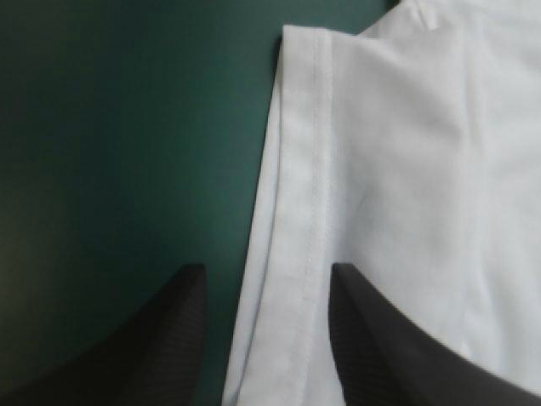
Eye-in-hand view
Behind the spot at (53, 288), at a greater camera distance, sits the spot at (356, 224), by 0.029 meters.
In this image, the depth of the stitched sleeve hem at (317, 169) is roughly 0.181 meters.
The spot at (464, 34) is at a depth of 0.202 meters.
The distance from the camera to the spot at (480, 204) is 0.195 meters.
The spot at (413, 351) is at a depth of 0.076 meters.
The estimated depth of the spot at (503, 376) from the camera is 0.190 meters.
